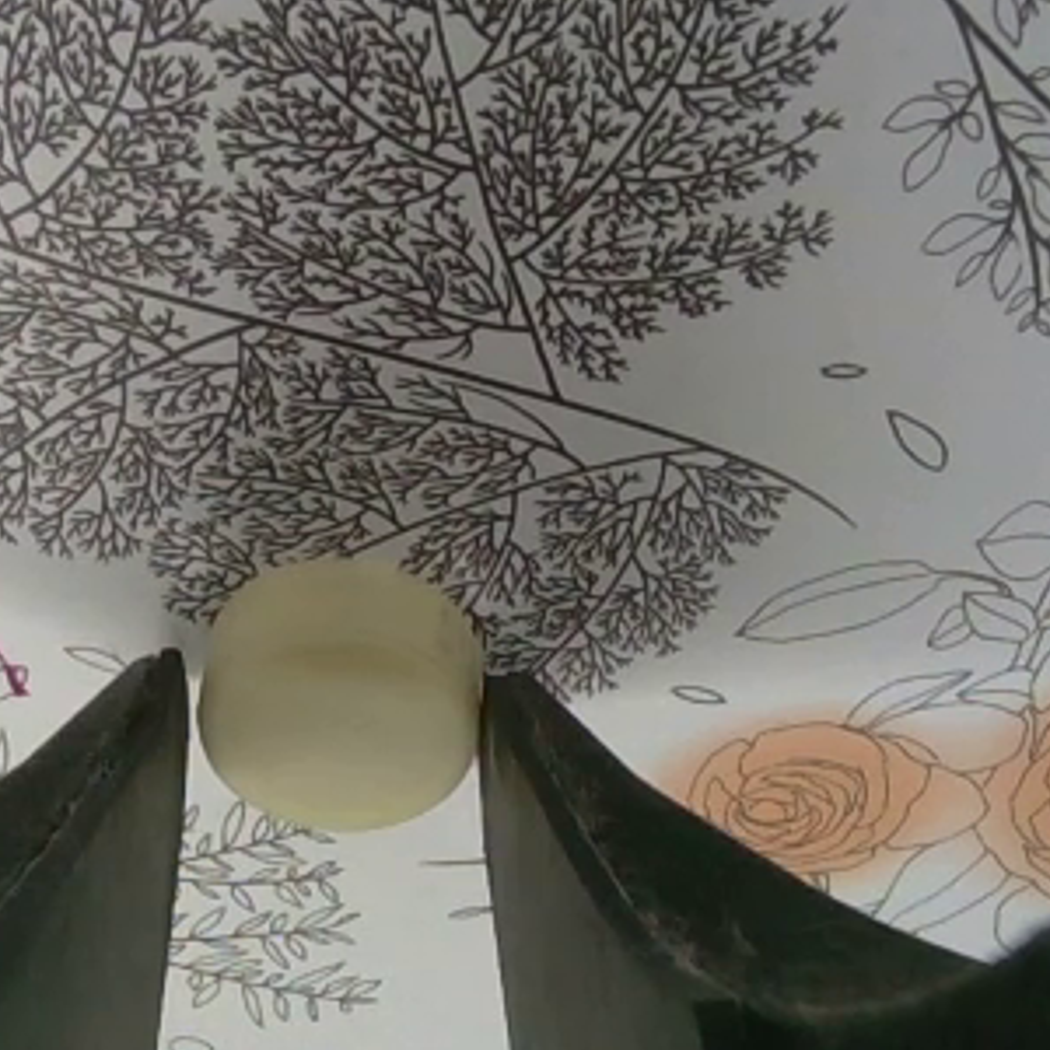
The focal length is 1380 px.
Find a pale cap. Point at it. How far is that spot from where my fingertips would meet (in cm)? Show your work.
Where the fingertips would meet: at (330, 693), depth ≈ 14.9 cm
Pale cap: at (337, 698), depth ≈ 13.6 cm
Ahead = object depth − fingertip depth = 13.6 − 14.9 = -1.3 cm
Right of the fingertips ≈ 0.1 cm
Down from the fingertips ≈ -0.1 cm
Straight-line distance = √(ahead² + right² + down²) = √((-1.3)² + 0.1² + (-0.1)²) = 1.3 cm
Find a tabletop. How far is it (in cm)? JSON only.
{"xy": [271, 103], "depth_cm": 11.6}
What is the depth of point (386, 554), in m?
0.143
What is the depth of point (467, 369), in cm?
12.9
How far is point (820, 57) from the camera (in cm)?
11.1
